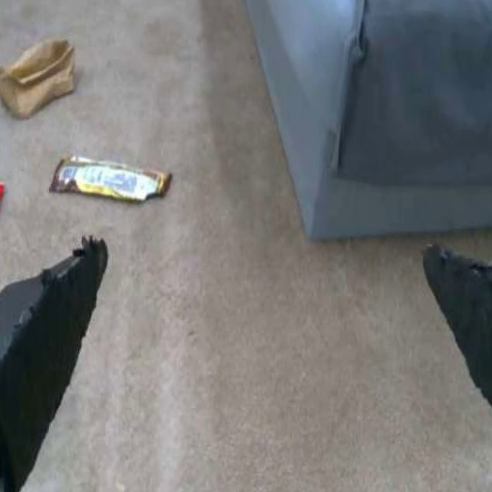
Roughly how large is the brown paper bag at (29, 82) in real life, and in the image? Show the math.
True size ≈ 16.8 cm
Edge pixels: (0, 99), (73, 57)
Apparent size = √((73 − 0)² + (99 − 57)²) = 84 px
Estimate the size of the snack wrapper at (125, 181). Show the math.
True size ≈ 20.9 cm
Edge pixels: (55, 172), (168, 187)
Apparent size = √((168 − 55)² + (187 − 172)²) = 114 px
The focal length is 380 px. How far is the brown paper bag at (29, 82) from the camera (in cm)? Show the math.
Distance = focal length × true size / apparent size = 380 × 16.8 / 84 = 76.0 cm
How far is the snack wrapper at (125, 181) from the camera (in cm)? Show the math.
Distance = focal length × true size / apparent size = 380 × 20.9 / 114 = 69.7 cm
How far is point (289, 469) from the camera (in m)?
0.427
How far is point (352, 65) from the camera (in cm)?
38.3
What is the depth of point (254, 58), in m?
0.937
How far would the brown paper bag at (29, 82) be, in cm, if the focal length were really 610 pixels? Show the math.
Distance = focal length × true size / apparent size = 610 × 16.8 / 84 = 122.0 cm
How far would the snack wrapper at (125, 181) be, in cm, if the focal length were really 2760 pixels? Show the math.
Distance = focal length × true size / apparent size = 2760 × 20.9 / 114 = 506.0 cm
